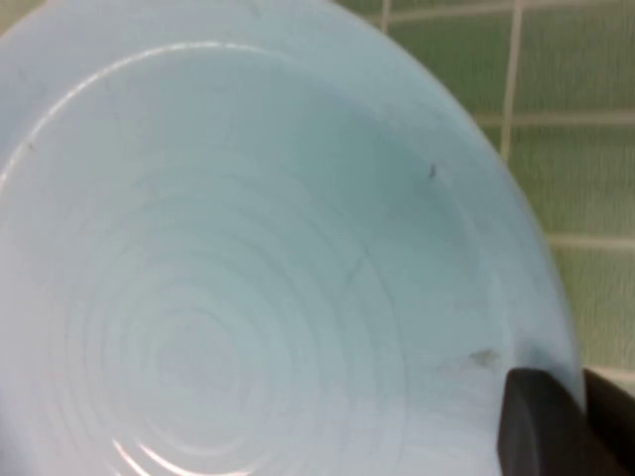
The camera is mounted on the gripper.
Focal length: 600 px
I'd like the distance from the camera to the surface at x=503, y=30. Tell me briefly.
Answer:
The camera is 217 mm from the surface at x=503, y=30.
Camera-to-surface at x=530, y=44 range? Tell me briefly.
Answer:
Approximately 213 mm.
Let me know the depth of the surface at x=528, y=21. Tell me briefly.
Answer:
Around 214 mm.
